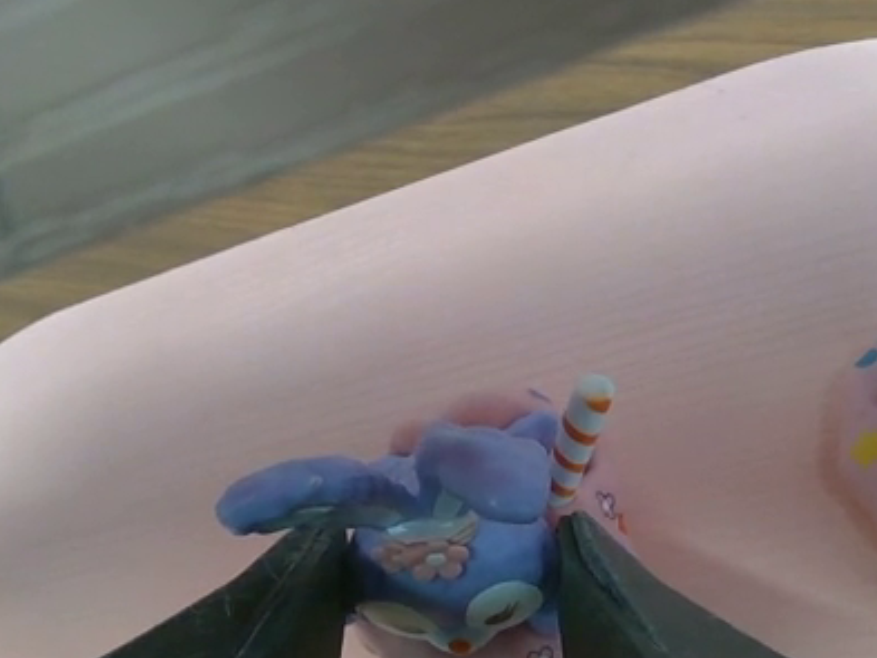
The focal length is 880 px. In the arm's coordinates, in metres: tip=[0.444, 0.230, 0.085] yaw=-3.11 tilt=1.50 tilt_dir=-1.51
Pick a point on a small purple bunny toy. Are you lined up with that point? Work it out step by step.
Small purple bunny toy: at (474, 523)
Going straight down, the gripper lands at: (449, 529)
Error right in the picture ≈ 0.011 m
Error up in the picture ≈ -0.009 m
Picture right, in the arm's axes = (cos(yaw), sin(yaw)) = (cos(-3.11), sin(-3.11)) = (-1.000, -0.032)
Picture up, in the arm's axes = (-sin(yaw), cos(yaw)) = (0.032, -1.000)
Move = error right × picture right + error up × picture up = 0.011 × (-1.000, -0.032) + (-0.009) × (0.032, -1.000) = (-0.011, 0.009) m
New position = tip + move = (0.444, 0.230) + (-0.011, 0.009) = (0.433, 0.239) m
Length of the move = √((-0.011)² + 0.009²) = 0.014 m
Lined up (within 0.02 m)? 0.014 < 0.02, so yes
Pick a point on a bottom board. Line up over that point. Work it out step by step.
Bottom board: at (128, 478)
Going straight down, the gripper lands at: (449, 529)
Error right in the picture ≈ -0.109 m
Error up in the picture ≈ 0.054 m
Picture right, in the arm's axes = (cos(yaw), sin(yaw)) = (cos(-3.11), sin(-3.11)) = (-1.000, -0.032)
Picture up, in the arm's axes = (-sin(yaw), cos(yaw)) = (0.032, -1.000)
Move = error right × picture right + error up × picture up = -0.109 × (-1.000, -0.032) + 0.054 × (0.032, -1.000) = (0.111, -0.051) m
New position = tip + move = (0.444, 0.230) + (0.111, -0.051) = (0.555, 0.179) m
Length of the move = √(0.111² + (-0.051)²) = 0.122 m
Lined up before moving (within 0.02 m)? 0.122 ≥ 0.02, so no
